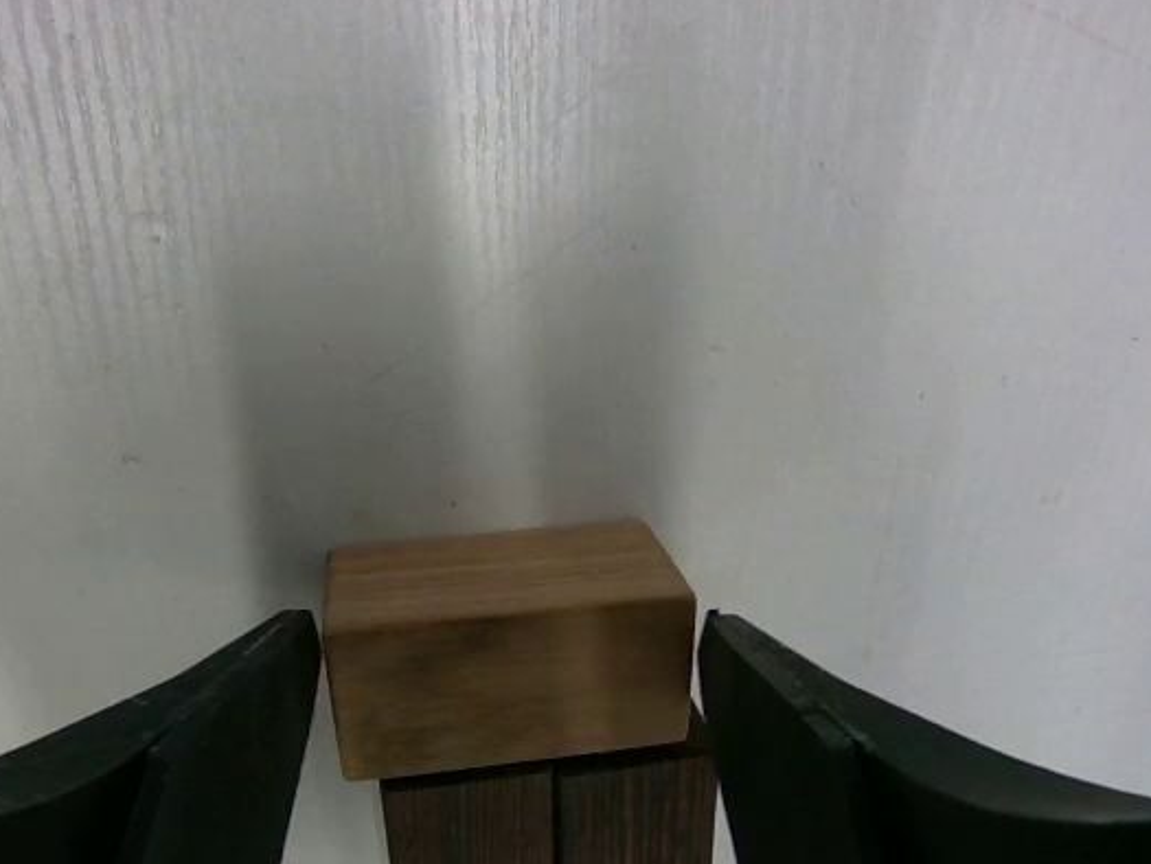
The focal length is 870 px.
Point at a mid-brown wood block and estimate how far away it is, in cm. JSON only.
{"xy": [634, 810], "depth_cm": 15.5}
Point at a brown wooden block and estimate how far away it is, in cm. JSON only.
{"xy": [518, 645], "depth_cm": 13.7}
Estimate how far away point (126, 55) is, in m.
0.120
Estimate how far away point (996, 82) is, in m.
0.139
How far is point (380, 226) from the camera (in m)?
0.135
